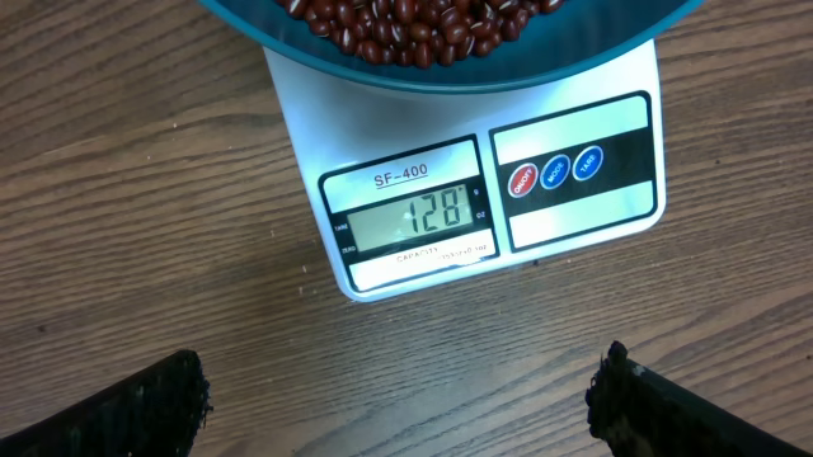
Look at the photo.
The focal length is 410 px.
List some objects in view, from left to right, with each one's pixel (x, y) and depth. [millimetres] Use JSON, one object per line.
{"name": "dark red bean", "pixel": [318, 27], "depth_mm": 128}
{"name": "dark red bean", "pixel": [370, 50], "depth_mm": 127}
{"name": "dark red bean", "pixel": [382, 33], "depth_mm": 126}
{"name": "dark red bean", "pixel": [388, 55], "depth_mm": 130}
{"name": "dark red bean", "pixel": [400, 39], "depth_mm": 129}
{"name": "dark red bean", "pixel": [403, 57], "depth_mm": 132}
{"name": "white digital kitchen scale", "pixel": [407, 192], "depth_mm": 176}
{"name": "dark red bean", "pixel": [422, 32], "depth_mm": 129}
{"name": "dark red bean", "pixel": [423, 56], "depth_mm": 131}
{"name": "dark red bean", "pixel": [446, 57], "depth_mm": 133}
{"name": "dark red bean", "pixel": [451, 17], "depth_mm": 129}
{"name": "dark red bean", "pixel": [454, 33], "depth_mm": 129}
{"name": "dark red bean", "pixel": [463, 50], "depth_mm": 134}
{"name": "dark red bean", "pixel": [483, 47], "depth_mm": 134}
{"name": "blue bowl", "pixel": [581, 36], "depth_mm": 110}

